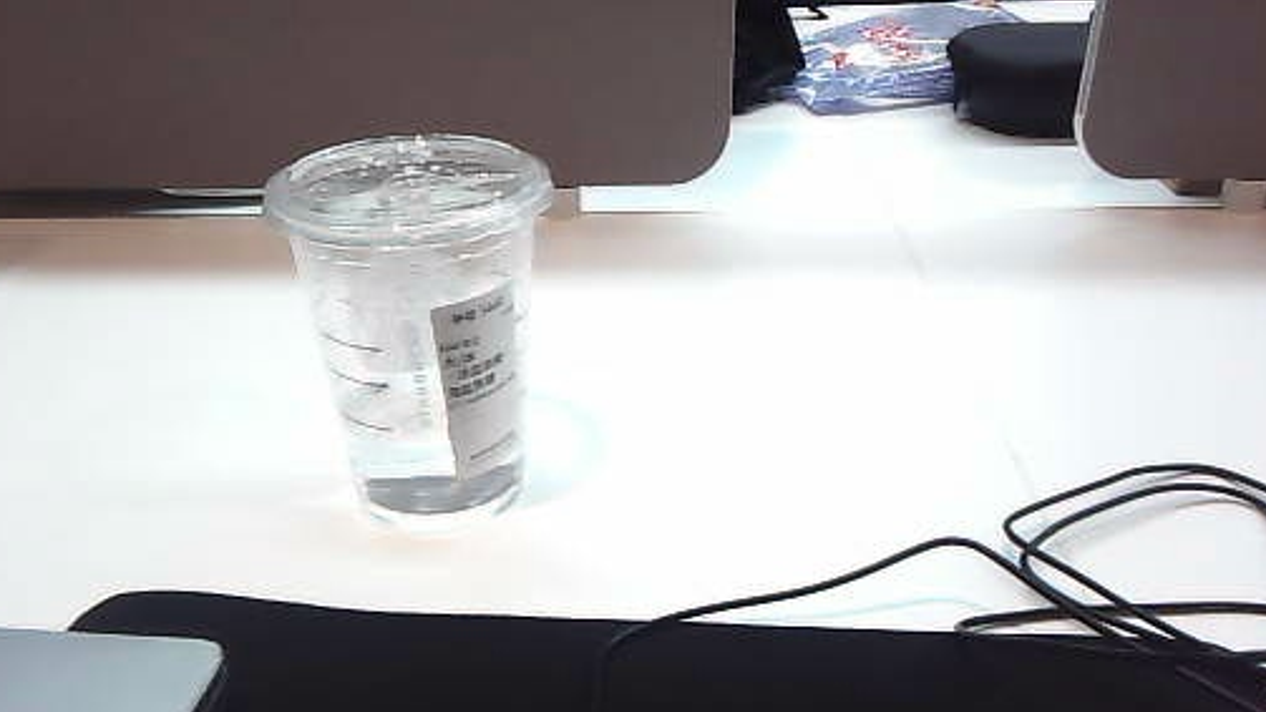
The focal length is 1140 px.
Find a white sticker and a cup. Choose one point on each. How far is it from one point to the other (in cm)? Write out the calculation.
White sticker: pixel (471, 328), depth ≈ 37.9 cm
Cup: pixel (411, 227), depth ≈ 35.4 cm
Gap in the image plane ≈ 3.3 cm
Depth gap = 37.9 - 35.4 = 2.5 cm
Straight-line distance = √(gap in the image plane² + depth gap²) = √(3.3² + 2.5²) = 4.1 cm
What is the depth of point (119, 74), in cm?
69.4
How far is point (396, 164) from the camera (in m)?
0.40
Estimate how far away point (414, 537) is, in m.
0.42
